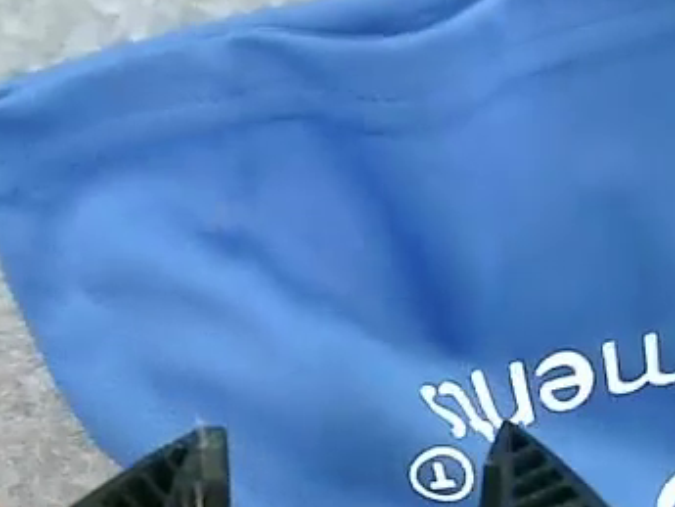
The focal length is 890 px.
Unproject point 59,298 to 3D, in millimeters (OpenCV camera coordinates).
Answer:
(-57, 9, 180)

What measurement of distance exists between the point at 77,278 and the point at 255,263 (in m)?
0.036

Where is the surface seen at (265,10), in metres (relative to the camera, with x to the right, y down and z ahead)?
(-0.013, -0.044, 0.164)

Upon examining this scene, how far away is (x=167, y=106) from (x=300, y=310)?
4.8cm

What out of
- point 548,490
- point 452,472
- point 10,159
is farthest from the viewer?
point 452,472

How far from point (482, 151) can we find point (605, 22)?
0.030 meters

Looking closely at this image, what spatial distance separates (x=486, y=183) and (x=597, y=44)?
3.1 centimetres

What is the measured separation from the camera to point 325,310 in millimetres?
183

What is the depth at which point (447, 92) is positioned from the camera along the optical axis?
16.4 cm

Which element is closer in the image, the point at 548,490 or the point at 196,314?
the point at 548,490

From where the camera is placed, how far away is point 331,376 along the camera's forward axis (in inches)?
7.24

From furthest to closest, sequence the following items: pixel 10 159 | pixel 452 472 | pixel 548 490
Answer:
pixel 452 472, pixel 10 159, pixel 548 490

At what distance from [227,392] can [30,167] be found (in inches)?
2.38

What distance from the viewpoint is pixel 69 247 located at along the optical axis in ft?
0.577

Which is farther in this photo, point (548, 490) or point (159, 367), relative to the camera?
point (159, 367)

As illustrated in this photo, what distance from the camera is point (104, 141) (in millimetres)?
168

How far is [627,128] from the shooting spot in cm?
16.4

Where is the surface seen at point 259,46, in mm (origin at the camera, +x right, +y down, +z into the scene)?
(-14, -37, 161)

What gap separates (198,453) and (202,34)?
80 mm

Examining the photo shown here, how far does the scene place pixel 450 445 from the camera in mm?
190

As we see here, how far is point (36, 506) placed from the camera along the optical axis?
7.93 inches

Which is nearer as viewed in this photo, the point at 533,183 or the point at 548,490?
the point at 548,490

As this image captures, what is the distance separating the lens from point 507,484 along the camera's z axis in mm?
111
